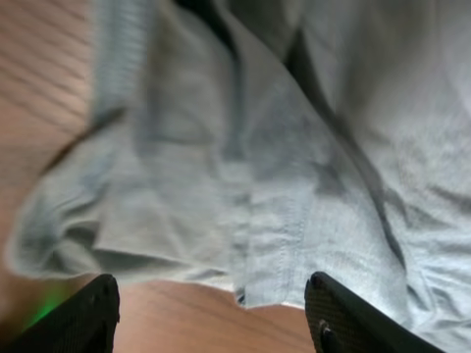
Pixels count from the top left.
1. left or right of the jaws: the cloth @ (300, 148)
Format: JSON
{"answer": "right"}
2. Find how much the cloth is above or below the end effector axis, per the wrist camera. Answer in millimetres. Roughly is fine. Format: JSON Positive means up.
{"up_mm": 24}
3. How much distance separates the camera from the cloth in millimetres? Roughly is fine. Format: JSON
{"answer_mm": 135}
